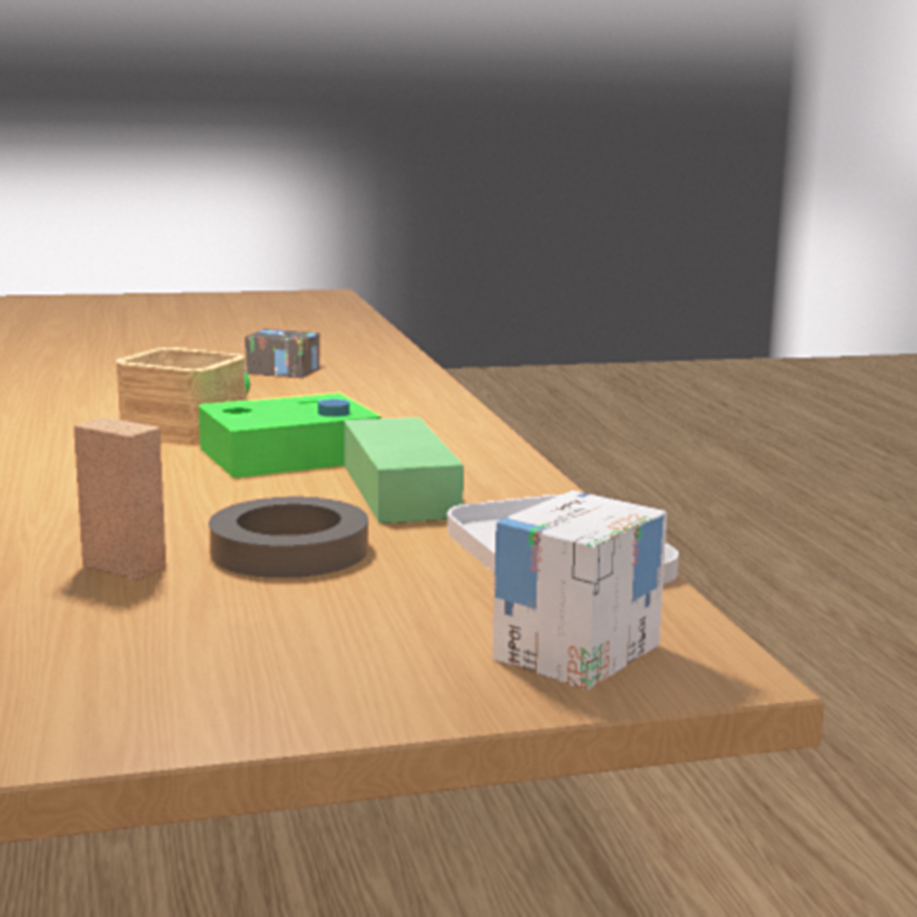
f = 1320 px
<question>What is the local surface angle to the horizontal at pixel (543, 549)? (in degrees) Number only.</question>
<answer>90</answer>
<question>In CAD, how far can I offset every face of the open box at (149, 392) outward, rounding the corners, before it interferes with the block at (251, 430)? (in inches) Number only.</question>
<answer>0.5</answer>
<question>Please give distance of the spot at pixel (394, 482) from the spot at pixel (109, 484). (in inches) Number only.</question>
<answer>8.9</answer>
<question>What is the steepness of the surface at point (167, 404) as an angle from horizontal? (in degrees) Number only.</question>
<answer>90</answer>
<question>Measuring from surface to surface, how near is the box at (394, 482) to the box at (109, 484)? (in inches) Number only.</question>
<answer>6.9</answer>
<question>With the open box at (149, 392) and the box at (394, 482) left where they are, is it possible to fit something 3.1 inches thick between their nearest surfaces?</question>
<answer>yep</answer>
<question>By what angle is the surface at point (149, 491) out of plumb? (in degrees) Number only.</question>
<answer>0</answer>
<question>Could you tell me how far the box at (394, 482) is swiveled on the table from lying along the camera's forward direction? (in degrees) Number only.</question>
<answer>14</answer>
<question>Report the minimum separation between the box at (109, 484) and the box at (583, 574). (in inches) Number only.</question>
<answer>10.6</answer>
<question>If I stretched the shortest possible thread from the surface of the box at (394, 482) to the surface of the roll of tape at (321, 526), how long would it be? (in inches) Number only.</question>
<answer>1.2</answer>
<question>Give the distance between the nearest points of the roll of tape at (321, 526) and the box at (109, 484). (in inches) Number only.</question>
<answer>1.3</answer>
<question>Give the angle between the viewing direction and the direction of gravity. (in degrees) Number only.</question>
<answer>75</answer>
